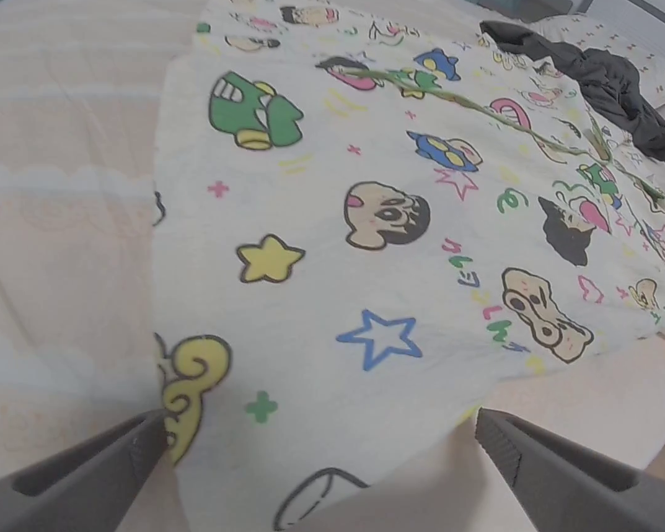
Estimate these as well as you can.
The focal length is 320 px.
Q1. dist the spot at column 525, row 411 to the spot at column 267, row 473 in centimetres? A rough figure will do. Tell me briefly.
A1. That's roughly 9cm.

Q2. Compare the spot at column 564, row 135 with the spot at column 471, row 410: which one is closer to the camera? Tell me briefly.
A2. That would be the spot at column 471, row 410.

Q3. Camera distance of the spot at column 525, row 411 in centimetres? A rough figure will do. Tell me briefly.
A3. Looks like 10cm.

Q4. What's the distance to the spot at column 226, row 470 from the camera position in centimetres? A rough figure will do. Tell me briefly.
A4. Somewhere near 7cm.

Q5. what depth is the spot at column 267, row 473 at
Report lengths in centimetres. A rough figure will do. Tell me briefly.
A5. Its depth is about 7cm.

Q6. Estimate the real-world distance between the spot at column 226, row 470 and the spot at column 450, row 89. Report lengths in centimetres. A rough figure will do. Tell me briefly.
A6. Close to 31cm.

